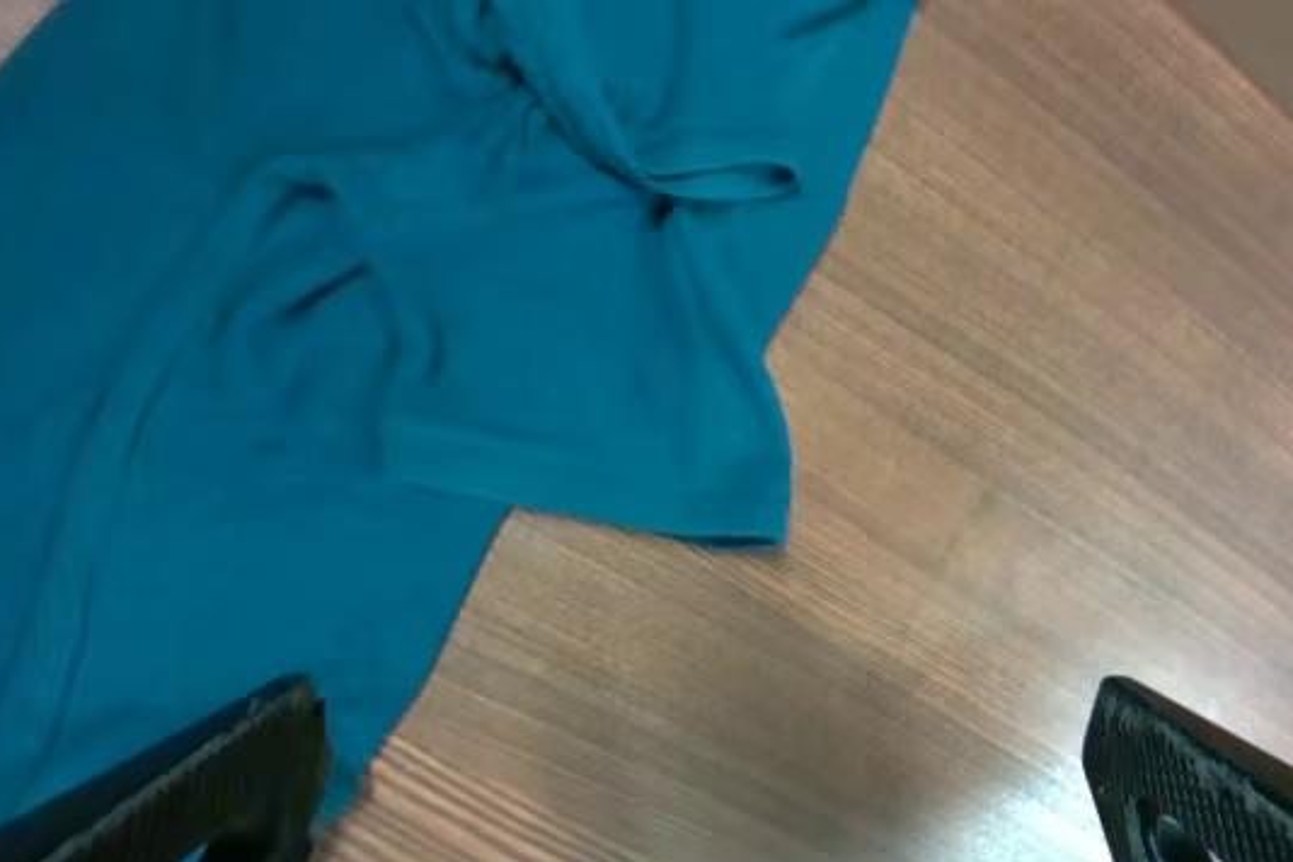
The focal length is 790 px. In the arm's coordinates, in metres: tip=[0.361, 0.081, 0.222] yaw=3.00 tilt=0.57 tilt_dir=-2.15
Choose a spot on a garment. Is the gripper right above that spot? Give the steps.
Garment: at (381, 245)
Spot straight below the gripper: (560, 551)
Offset right in the image ≈ -0.069 m
Offset up in the image ≈ 0.114 m
Image right, in the arm's axes = (cos(yaw), sin(yaw)) = (cos(3.00), sin(3.00)) = (-0.990, 0.141)
Image up, in the arm's axes = (-sin(yaw), cos(yaw)) = (-0.141, -0.990)
Move = offset right × image right + offset up × image up = -0.069 × (-0.990, 0.141) + 0.114 × (-0.141, -0.990) = (0.052, -0.123) m
New position = tip + move = (0.361, 0.081) + (0.052, -0.123) = (0.413, -0.042) m
Distance to move = √(0.052² + (-0.123)²) = 0.134 m
Lined up (within 0.02 m)? 0.134 ≥ 0.02, so no
